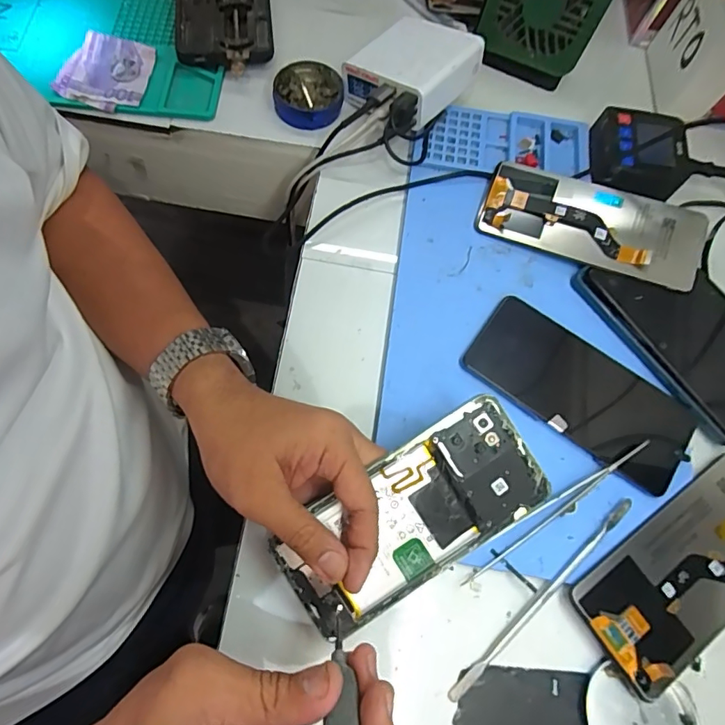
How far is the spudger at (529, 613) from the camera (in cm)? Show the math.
Edge pixels: (628, 499), (449, 699)
True size across the view ≈ 16.9 cm
Size in the image = √((628 - 449)² + (699 - 499)²) = 268 px
Focal length ≈ 480 px
Depth = focal length · true size / size in the image = 480 · 16.9 / 268 = 30.3 cm
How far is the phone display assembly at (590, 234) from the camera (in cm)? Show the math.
Edge pixels: (484, 195), (701, 256)
True size across the view ≈ 18.1 cm
Size in the image = √((701 - 484)² + (256 - 195)²) = 225 px
Depth = focal length · true size / size in the image = 480 · 18.1 / 225 = 38.6 cm
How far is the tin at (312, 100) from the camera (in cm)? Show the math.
Edge pixels: (272, 95), (343, 95)
True size across the view ≈ 6.4 cm
Size in the image = 343 - 272 = 71 px
Depth = focal length · true size / size in the image = 480 · 6.4 / 71 = 43.3 cm
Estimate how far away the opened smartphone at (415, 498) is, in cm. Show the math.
Edge pixels: (295, 594), (523, 440)
True size across the view ≈ 16.4 cm
Size in the image = √((523 - 295)² + (594 - 440)²) = 275 px
Depth = focal length · true size / size in the image = 480 · 16.4 / 275 = 28.6 cm
